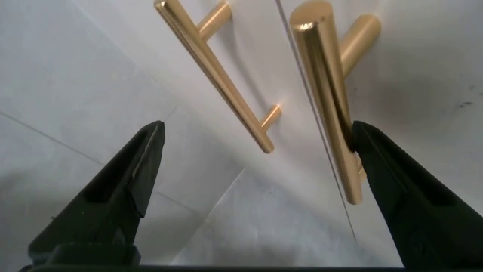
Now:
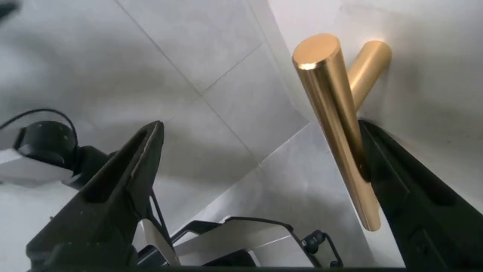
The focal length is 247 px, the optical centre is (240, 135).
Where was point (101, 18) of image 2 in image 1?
out of view
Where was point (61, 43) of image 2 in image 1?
out of view
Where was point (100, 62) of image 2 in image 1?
out of view
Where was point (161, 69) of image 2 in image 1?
[66, 158]
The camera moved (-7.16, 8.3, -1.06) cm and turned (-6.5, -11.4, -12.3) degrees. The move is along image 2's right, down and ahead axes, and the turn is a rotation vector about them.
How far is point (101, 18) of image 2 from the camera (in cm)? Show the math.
Same point in image 1: out of view, so can't triangulate
Depth by eye ~ 54.1 cm
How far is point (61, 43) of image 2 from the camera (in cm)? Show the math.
Same point in image 1: out of view, so can't triangulate
Depth by eye ~ 54.5 cm
